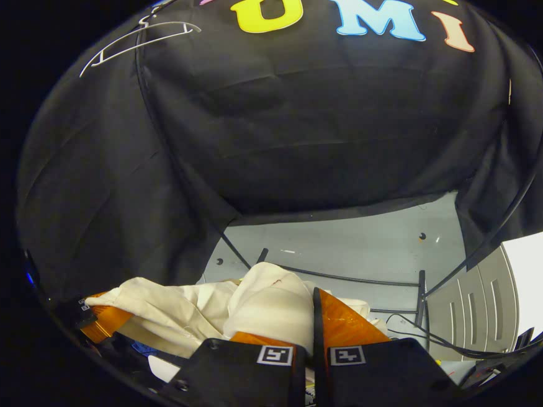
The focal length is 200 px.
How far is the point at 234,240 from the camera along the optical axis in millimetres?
1530

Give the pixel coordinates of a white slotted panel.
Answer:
(479,304)

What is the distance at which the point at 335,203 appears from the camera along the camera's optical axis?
4.074ft

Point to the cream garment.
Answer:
(203, 306)

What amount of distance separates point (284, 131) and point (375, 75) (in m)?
0.49

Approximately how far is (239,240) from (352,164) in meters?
1.03

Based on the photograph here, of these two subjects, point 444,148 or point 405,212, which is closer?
point 444,148

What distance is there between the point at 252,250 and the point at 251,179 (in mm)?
593

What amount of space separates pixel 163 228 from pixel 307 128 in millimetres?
1018

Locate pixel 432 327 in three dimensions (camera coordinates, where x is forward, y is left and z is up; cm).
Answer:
(47.5, -65.8, -62.2)

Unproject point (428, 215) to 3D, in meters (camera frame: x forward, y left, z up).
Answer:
(1.019, -1.034, -0.087)

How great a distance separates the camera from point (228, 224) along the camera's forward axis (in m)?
1.53

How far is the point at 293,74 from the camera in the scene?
0.62 meters

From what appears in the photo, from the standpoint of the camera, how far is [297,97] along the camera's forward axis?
70.4cm

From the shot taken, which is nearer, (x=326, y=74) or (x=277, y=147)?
(x=326, y=74)

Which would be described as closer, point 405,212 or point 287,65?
point 287,65

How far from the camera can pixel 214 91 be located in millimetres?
706

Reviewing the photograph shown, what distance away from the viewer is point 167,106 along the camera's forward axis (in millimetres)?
759

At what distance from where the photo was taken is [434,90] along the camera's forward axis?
1.630 ft
